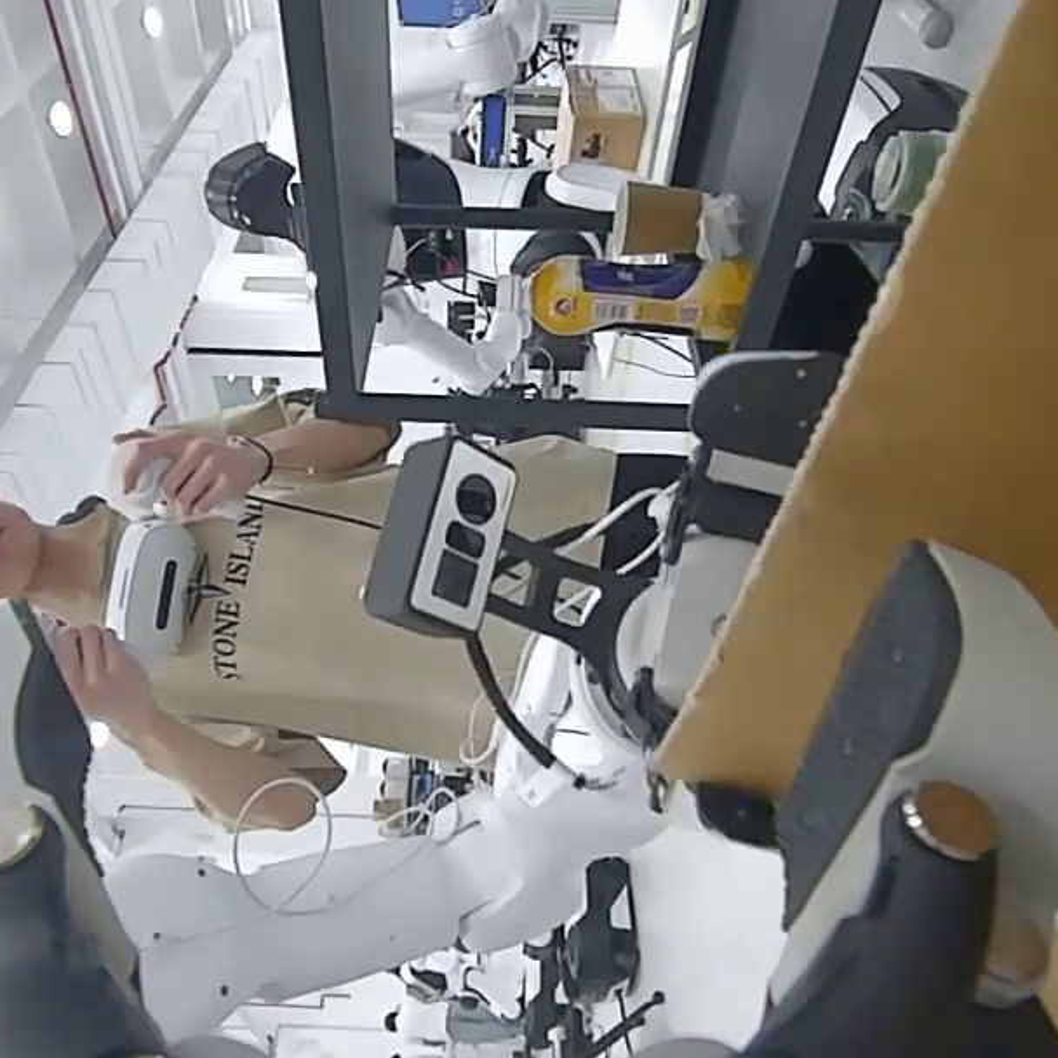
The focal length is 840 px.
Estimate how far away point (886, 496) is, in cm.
12.2
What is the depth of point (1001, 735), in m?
0.078
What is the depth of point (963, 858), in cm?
7.0
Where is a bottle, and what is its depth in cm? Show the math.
Position in the image: (573, 294)
Edges: (529, 297), (745, 299)
Size in the image = sqrt((745 - 529)^2 + (299 - 297)^2) = 216 px
Real size ≈ 16.7 cm
Distance from the camera = focal length * real size / size in the image = 840 * 16.7 / 216 = 64.9 cm
